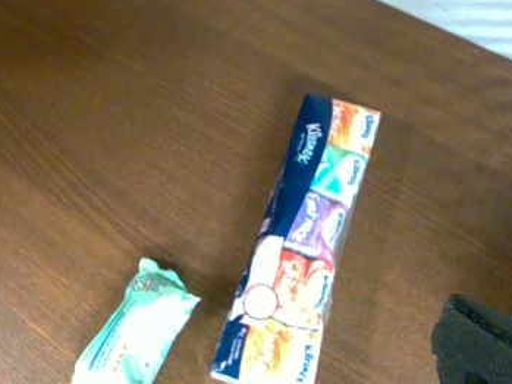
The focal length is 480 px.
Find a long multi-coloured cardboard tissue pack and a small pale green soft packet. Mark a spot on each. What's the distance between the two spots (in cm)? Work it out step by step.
Long multi-coloured cardboard tissue pack: at (300, 251), depth ≈ 38.1 cm
Small pale green soft packet: at (134, 359), depth ≈ 37.7 cm
Gap in the image plane ≈ 15.7 cm
Depth gap = 38.1 − 37.7 = 0.4 cm
Distance = √(gap in the image plane² + depth gap²) = √(15.7² + 0.4²) = 15.7 cm
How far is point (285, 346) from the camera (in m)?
0.35
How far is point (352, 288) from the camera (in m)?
0.43
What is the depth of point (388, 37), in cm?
56.2
